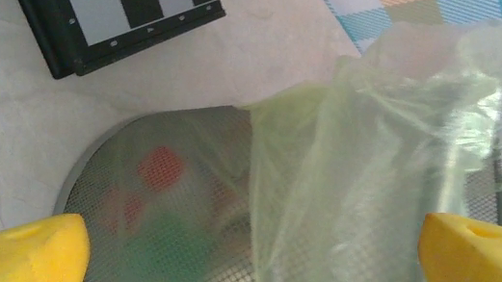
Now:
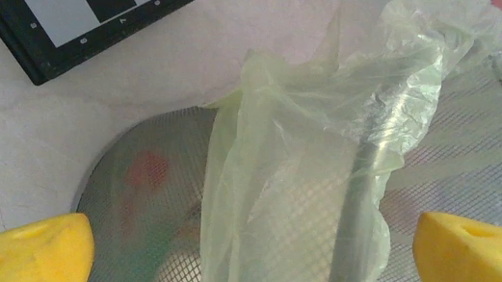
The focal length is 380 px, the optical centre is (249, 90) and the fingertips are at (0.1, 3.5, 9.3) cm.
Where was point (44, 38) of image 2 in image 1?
[79, 35]
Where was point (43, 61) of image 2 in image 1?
[76, 57]
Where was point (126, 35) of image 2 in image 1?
[151, 43]
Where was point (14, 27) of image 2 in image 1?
[55, 19]
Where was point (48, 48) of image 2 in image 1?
[81, 45]
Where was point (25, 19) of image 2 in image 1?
[66, 14]
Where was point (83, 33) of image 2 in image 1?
[114, 36]
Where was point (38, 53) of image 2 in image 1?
[71, 49]
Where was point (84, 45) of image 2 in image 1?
[113, 48]
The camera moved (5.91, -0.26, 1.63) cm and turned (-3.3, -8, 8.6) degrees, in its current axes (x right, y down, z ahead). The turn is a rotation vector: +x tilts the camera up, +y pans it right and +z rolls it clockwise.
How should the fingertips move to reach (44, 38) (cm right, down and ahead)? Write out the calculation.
In image 1: (79, 35)
Lens distortion: small
Without the rotation = (79, 35) rotated by (3.3, 8, -8.6) degrees = (131, 37)
Parallax in x = 131 - 44 = 87 px
Pixels from centre = 131 - 249 = -118 px
Depth = (focal length × move right - pixels from centre × move ahead) / parallax = (380 × 5.91 - (-118) × 1.63) / 87 = (2245.8 - (-192.34)) / 87 = 2438.14 / 87 = 28.0 cm
Right of the camera ≈ -15.3 cm
Down from the camera ≈ -3.9 cm
Offset = (right, down, depth) - fingertips = (-15.3, -3.9, 28.0) - (0.1, 3.5, 9.3) = (-15.4, -7.4, 18.7) cm
Would closing now pinch that exact spot? no
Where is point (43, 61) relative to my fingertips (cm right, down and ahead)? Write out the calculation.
In image 1: (76, 57)
Lens distortion: small
Without the rotation = (76, 57) rotated by (3.3, 8, -8.6) degrees = (131, 58)
Parallax in x = 131 - 43 = 88 px
Pixels from centre = 131 - 249 = -118 px
Depth = (focal length × move right - pixels from centre × move ahead) / parallax = (380 × 5.91 - (-118) × 1.63) / 88 = (2245.8 - (-192.34)) / 88 = 2438.14 / 88 = 27.7 cm
Right of the camera ≈ -15.2 cm
Down from the camera ≈ -2.2 cm
Offset = (right, down, depth) - fingertips = (-15.2, -2.2, 27.7) - (0.1, 3.5, 9.3) = (-15.3, -5.7, 18.4) cm
Would closing now pinch that exact spot? no
